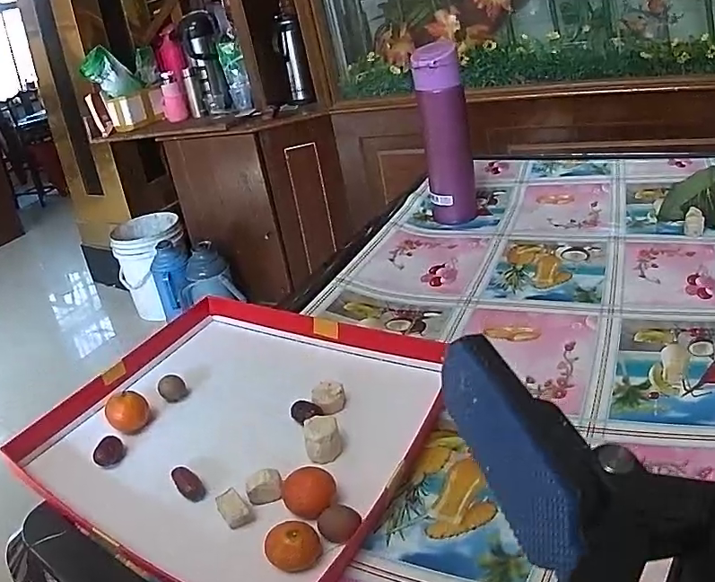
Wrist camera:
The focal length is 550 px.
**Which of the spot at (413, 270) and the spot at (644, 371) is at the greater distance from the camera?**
the spot at (413, 270)

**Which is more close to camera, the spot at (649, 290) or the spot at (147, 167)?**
the spot at (649, 290)

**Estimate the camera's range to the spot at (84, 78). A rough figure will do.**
1.9 m

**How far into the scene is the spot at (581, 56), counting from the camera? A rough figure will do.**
1.3 m

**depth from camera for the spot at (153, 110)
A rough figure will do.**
1.9 m

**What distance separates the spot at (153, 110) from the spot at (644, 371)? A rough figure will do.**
2.0 m

